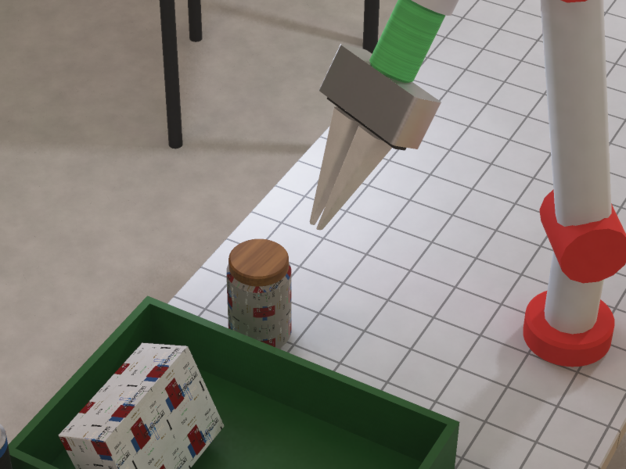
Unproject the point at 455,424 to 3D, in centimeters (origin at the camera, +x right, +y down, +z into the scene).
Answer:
(14.4, 19.3, 157.1)

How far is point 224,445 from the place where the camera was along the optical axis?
164.2 cm

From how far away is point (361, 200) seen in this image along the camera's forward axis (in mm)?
1957

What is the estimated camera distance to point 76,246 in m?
2.855

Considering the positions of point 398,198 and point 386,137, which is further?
point 398,198

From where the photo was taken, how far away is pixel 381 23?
3.431 meters

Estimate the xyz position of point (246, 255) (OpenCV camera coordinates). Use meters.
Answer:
(-0.073, 0.024, 1.696)

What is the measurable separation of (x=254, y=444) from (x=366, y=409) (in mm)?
127

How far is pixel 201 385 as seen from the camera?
62.97 inches

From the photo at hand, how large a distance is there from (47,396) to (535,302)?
1.079m

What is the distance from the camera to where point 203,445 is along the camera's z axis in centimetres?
160.4

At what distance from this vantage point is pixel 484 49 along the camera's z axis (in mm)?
2216

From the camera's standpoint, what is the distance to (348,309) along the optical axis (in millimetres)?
1805

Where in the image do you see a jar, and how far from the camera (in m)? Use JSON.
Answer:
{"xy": [260, 291], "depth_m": 1.681}

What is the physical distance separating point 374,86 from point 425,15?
0.087 metres

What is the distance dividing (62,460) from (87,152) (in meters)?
1.512

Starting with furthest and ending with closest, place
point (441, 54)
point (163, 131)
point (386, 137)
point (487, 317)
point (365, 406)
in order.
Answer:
point (163, 131) > point (441, 54) > point (487, 317) > point (365, 406) > point (386, 137)

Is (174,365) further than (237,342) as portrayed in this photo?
No
